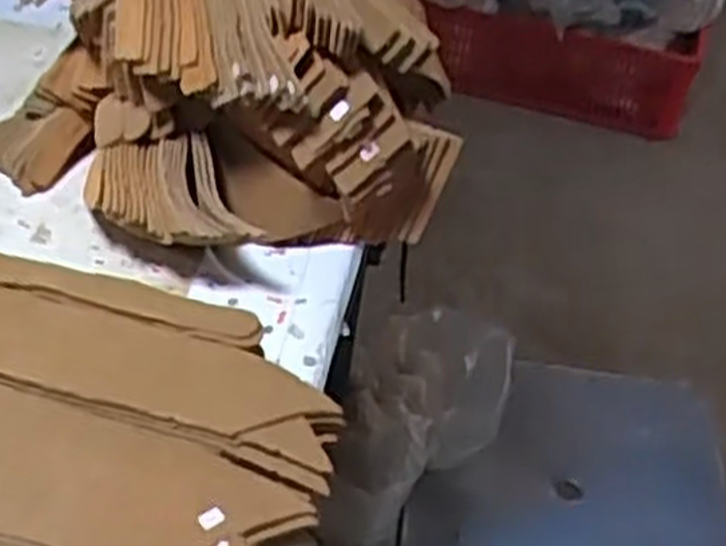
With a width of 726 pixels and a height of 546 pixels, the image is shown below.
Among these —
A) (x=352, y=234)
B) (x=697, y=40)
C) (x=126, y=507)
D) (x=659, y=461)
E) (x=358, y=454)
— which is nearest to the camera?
(x=126, y=507)

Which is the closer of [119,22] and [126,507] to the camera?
[126,507]

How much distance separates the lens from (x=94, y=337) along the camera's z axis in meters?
0.398

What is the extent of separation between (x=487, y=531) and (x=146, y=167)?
43.8 centimetres

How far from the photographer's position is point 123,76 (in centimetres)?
47.2

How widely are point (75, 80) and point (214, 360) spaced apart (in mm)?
179

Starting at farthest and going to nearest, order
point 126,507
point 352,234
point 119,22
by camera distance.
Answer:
1. point 352,234
2. point 119,22
3. point 126,507

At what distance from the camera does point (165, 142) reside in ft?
1.557

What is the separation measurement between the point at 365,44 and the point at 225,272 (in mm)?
119

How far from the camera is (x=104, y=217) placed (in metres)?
0.478

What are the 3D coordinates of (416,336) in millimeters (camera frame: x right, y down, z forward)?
(43, 52, 872)

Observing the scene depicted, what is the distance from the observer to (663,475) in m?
0.850

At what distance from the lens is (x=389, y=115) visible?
0.469m

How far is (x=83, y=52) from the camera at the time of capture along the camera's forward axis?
50.5cm

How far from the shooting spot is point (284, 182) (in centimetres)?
48.1

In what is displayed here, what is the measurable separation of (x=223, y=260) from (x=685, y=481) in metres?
0.516

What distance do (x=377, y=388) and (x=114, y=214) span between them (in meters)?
0.402

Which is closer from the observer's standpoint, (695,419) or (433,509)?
(433,509)

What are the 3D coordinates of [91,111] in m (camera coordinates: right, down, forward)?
(-0.131, -0.078, 0.510)

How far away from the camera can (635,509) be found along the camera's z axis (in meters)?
0.829

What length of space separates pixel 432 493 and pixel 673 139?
1.415 metres

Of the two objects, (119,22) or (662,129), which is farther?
(662,129)

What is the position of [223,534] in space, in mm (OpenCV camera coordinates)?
(-47, 88, 357)
